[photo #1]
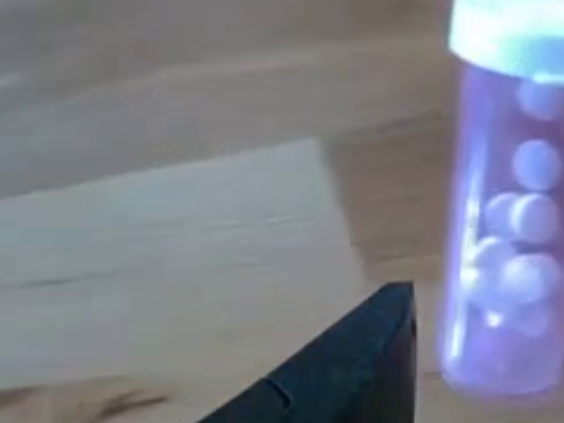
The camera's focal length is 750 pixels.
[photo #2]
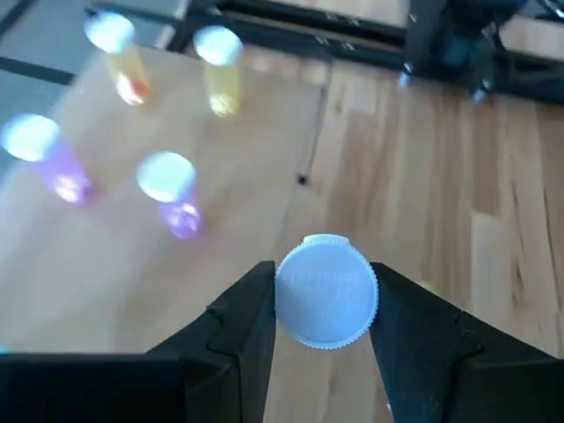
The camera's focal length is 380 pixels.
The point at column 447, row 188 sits 44.9 centimeters from the camera.
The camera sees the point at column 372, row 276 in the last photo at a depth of 9.3 centimeters.
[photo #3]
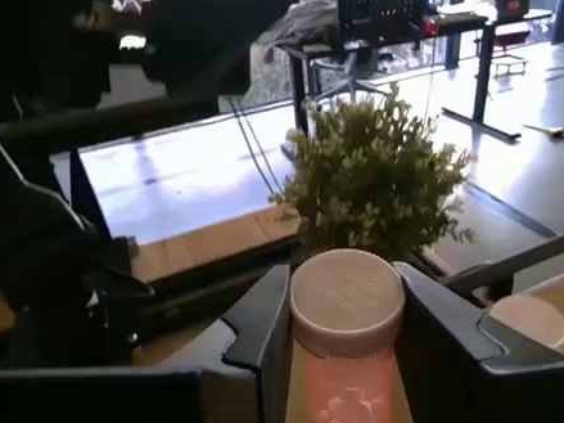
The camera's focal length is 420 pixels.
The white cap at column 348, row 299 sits 9.0 centimeters from the camera.
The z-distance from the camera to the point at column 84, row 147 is 70.6 centimeters.
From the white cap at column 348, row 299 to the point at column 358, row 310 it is 0.4 centimeters.
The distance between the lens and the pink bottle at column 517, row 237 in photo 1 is 11.5 centimeters.
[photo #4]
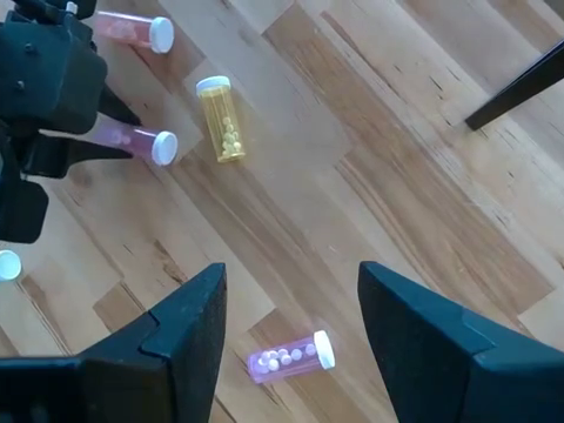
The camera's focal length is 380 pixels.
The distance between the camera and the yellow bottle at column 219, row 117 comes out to 30.6 centimeters.
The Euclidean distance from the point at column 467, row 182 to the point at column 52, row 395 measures 30.3 centimeters.
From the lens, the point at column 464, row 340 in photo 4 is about 6.4 centimeters away.
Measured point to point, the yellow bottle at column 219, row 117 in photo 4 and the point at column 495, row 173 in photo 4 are 21.3 centimeters apart.
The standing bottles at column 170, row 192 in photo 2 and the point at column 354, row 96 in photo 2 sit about 37.4 centimeters from each other.
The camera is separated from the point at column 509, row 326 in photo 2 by 37.6 centimeters.
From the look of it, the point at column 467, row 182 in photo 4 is 28.8 centimeters from the camera.
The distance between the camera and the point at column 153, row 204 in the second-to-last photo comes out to 248.4 centimeters.
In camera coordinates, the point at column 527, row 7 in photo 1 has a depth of 9.8 centimeters.
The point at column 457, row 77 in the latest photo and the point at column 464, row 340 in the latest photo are 27.5 centimeters apart.
